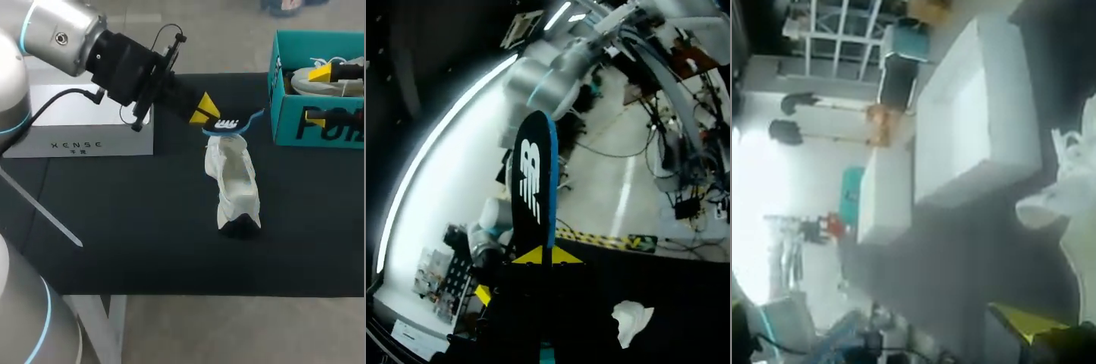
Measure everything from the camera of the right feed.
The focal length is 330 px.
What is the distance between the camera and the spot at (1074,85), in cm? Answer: Somewhere near 43.7 centimeters.
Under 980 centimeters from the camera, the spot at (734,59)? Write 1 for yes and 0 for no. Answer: 1
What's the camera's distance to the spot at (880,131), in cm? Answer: Depth: 492.9 centimeters.
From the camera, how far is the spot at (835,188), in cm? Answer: That's 454.9 centimeters.
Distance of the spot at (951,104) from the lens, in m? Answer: Looks like 0.863 meters.
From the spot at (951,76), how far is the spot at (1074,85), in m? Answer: It comes to 0.355 meters.
